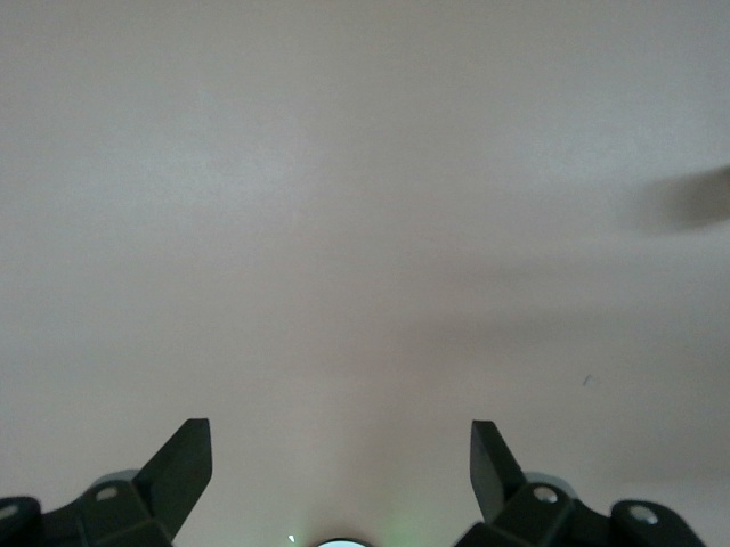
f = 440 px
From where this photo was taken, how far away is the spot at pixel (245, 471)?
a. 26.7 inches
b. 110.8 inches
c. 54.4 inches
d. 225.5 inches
a. 26.7 inches
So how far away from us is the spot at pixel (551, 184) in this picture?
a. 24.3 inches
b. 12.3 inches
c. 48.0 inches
a. 24.3 inches
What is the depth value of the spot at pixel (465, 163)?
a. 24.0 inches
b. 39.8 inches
a. 24.0 inches
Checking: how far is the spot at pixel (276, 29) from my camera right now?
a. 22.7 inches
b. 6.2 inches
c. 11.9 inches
a. 22.7 inches
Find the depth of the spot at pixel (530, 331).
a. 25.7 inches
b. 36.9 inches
a. 25.7 inches
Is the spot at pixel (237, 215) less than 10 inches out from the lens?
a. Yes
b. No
b. No
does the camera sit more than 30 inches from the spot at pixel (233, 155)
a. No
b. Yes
a. No
